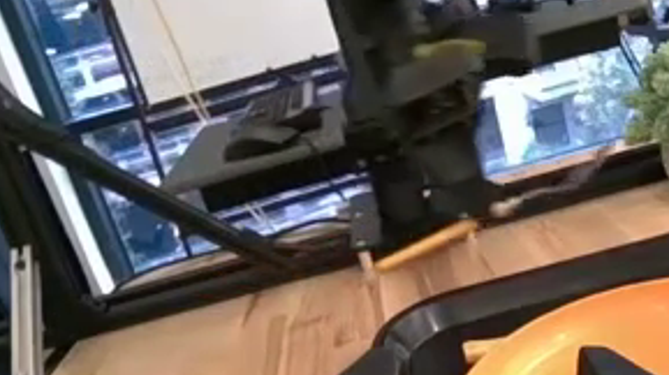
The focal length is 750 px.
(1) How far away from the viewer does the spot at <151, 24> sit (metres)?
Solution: 3.335m.
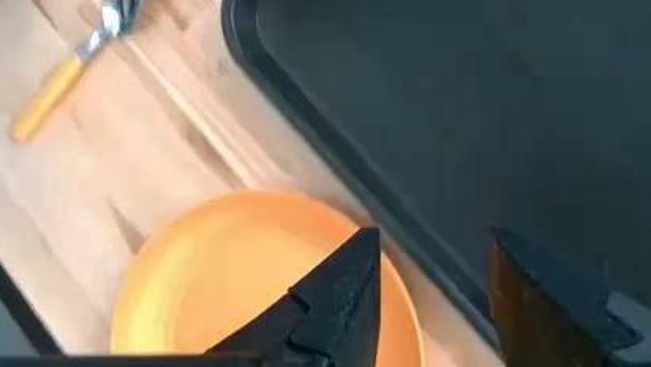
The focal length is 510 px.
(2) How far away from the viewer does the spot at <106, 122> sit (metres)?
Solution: 0.474m.
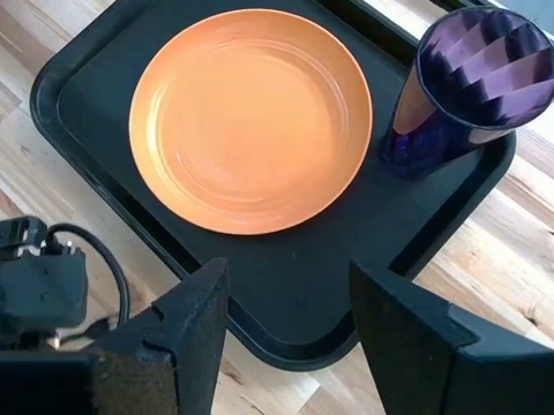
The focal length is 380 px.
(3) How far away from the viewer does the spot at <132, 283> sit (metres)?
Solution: 0.383m.
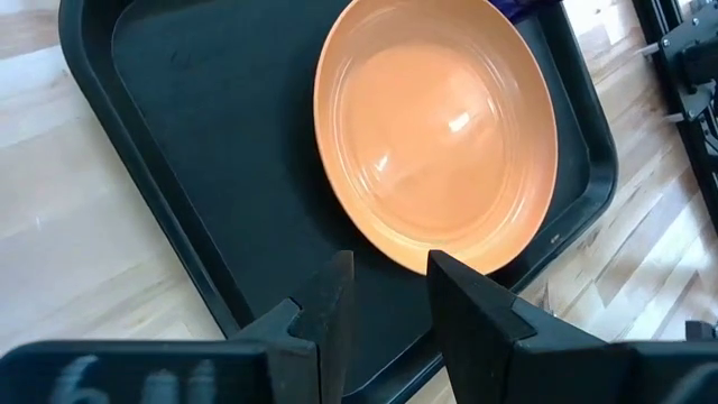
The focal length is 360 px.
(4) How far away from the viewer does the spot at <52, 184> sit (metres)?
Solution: 0.205m.
